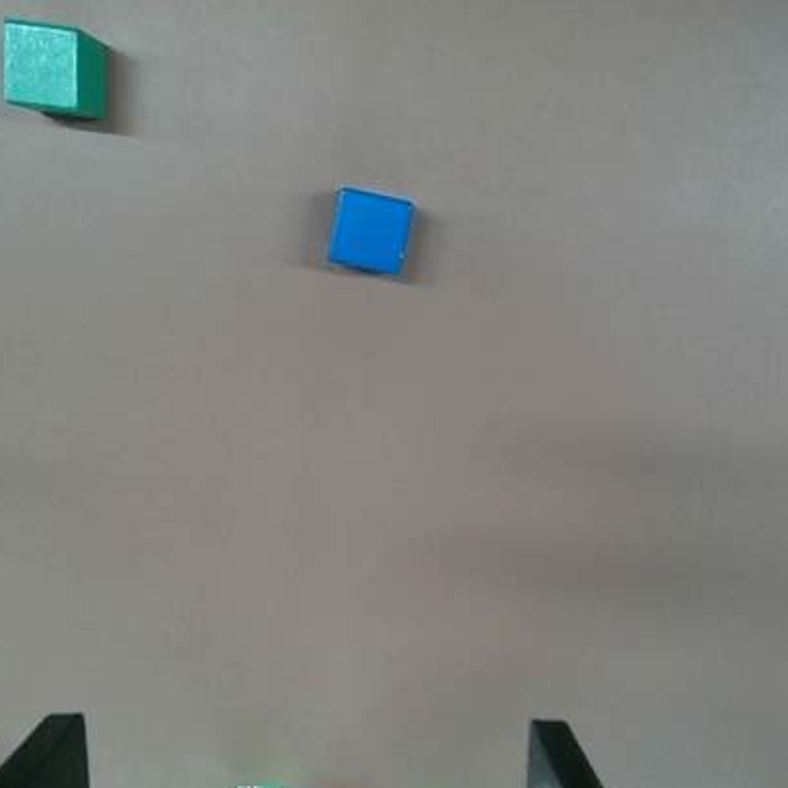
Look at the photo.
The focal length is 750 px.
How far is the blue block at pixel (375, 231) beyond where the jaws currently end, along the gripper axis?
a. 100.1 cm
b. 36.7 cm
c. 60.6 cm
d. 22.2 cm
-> b
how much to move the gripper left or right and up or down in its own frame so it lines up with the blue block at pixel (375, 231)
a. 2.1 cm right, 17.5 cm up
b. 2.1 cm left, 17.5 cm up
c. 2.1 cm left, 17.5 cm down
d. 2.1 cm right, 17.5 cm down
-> a
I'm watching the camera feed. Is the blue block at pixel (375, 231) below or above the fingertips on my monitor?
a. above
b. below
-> a
